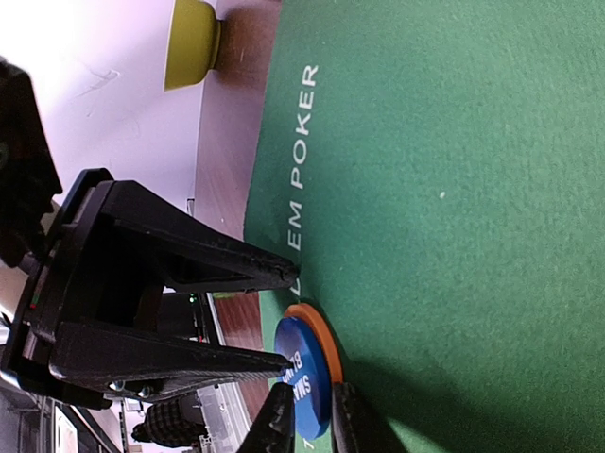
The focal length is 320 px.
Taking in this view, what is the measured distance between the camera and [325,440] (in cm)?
10.9

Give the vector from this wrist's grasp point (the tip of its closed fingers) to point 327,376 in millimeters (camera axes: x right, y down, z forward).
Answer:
(5, -6, 2)

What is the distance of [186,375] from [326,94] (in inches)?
4.07

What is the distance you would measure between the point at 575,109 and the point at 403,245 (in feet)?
0.153

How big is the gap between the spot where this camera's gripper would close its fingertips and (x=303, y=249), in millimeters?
52

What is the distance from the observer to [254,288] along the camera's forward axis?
0.135 meters

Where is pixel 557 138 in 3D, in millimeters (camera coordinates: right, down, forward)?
(38, -13, 37)

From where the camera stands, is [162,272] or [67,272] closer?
[67,272]

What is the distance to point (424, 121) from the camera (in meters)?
0.062

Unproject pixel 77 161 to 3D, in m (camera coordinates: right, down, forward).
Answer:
(-0.364, -0.099, 0.407)

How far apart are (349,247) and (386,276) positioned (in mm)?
18

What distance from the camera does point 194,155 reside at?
470mm

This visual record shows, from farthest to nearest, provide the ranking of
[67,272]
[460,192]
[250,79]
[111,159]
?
[111,159]
[250,79]
[67,272]
[460,192]

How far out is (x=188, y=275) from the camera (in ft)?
0.469

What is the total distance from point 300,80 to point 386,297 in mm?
85

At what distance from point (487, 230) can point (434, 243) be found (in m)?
0.013

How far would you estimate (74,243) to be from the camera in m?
0.097

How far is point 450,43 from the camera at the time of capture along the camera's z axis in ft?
0.171

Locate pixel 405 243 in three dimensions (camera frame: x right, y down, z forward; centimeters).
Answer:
(2.2, 0.4, 7.0)

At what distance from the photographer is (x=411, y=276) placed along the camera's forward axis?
68mm

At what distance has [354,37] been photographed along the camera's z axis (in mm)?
81

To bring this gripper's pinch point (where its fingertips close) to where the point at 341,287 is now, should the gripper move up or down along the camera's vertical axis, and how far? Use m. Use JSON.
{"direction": "up", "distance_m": 0.036}

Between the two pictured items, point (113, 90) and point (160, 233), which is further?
point (113, 90)

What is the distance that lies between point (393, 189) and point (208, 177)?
0.284 metres

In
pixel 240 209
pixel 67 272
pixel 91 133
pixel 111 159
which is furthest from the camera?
pixel 111 159

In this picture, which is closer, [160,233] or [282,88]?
[160,233]

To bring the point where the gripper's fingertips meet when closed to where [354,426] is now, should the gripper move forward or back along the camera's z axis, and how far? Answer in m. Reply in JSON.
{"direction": "back", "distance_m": 0.028}
